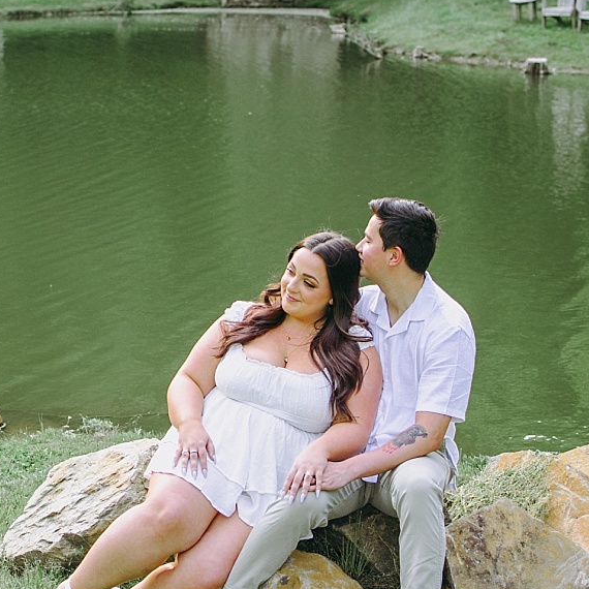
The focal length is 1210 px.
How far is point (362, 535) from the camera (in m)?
4.738
